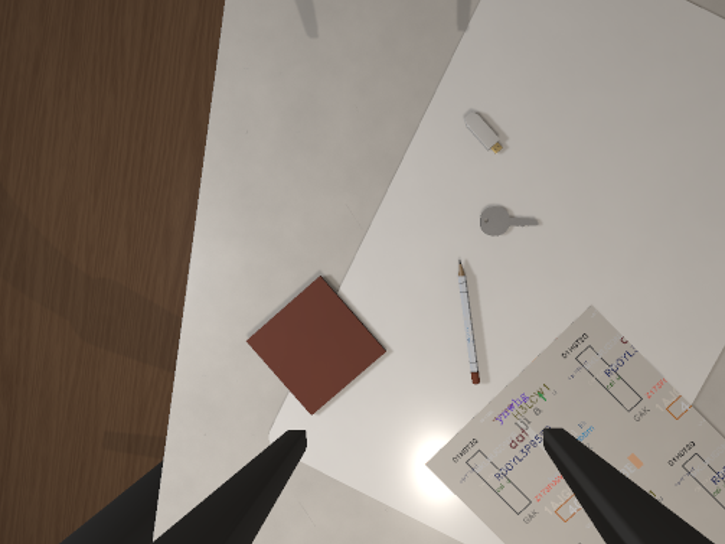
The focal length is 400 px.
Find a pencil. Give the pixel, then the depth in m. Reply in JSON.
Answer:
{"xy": [469, 325], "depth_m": 0.342}

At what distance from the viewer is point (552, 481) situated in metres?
0.343

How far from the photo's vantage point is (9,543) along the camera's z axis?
1.205 metres

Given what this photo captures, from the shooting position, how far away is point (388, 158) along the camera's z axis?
355 millimetres

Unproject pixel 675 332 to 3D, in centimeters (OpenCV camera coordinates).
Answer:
(27.9, 5.3, 32.2)

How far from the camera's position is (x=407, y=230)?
353 mm

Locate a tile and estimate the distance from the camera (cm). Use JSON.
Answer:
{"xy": [316, 345], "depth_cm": 36.5}

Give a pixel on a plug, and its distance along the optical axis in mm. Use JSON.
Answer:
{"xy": [483, 132], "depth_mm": 334}

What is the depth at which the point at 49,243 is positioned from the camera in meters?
1.148

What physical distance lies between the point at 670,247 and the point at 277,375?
14.56 inches

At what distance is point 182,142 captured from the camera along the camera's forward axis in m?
1.085

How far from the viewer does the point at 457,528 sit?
35.7 centimetres

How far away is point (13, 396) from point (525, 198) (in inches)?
56.16

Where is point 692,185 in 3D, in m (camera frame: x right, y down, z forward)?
(0.289, -0.076, 0.315)

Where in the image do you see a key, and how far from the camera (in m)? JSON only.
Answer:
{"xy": [500, 221], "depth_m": 0.337}

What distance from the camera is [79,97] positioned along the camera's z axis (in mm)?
1118
